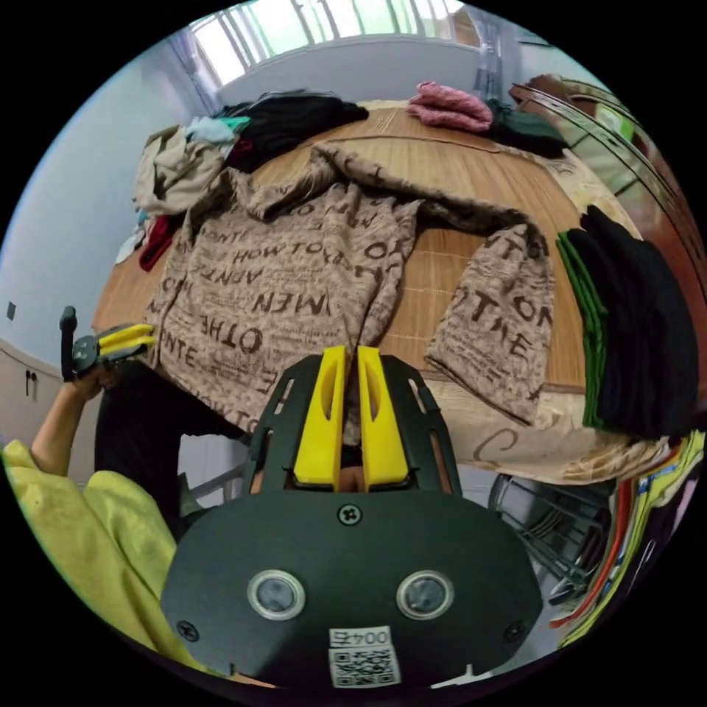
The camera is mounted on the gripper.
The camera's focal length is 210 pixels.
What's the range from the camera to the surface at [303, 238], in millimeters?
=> roughly 305 mm
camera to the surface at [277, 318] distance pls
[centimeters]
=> roughly 26.7 cm
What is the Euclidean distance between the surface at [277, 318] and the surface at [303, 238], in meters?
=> roughly 0.153 m
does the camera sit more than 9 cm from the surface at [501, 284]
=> yep
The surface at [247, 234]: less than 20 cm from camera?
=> nope
